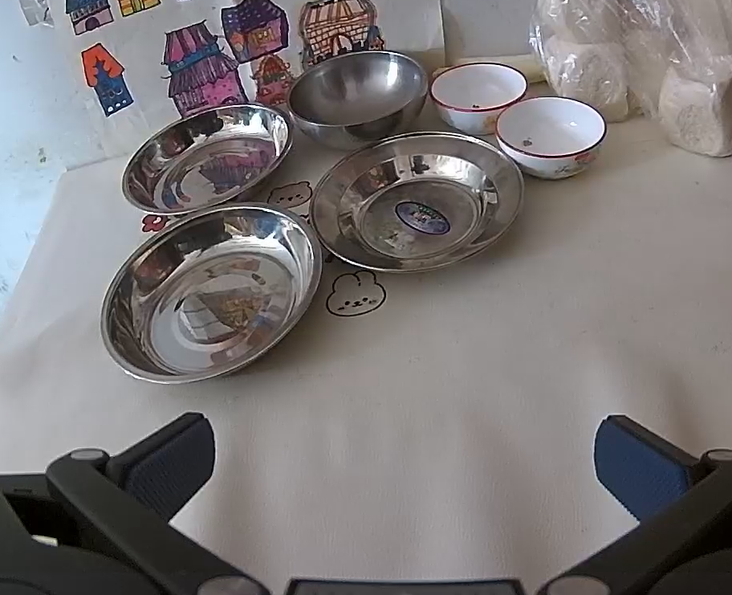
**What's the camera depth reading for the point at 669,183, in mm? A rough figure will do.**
434 millimetres

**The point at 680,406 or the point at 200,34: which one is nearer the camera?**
the point at 680,406

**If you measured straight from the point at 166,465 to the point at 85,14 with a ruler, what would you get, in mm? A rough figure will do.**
563 millimetres

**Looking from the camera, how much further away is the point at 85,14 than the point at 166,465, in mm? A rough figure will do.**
398 millimetres

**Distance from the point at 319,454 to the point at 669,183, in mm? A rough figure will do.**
342 millimetres

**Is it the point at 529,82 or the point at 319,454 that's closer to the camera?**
the point at 319,454

